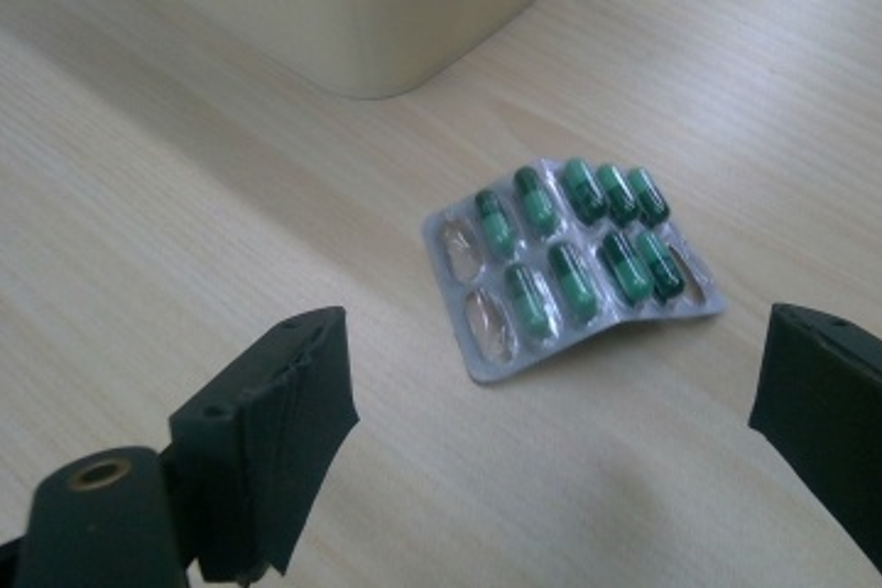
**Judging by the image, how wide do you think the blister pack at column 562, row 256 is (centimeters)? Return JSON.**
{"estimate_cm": 7.5}

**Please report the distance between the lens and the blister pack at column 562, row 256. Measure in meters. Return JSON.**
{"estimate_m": 0.139}

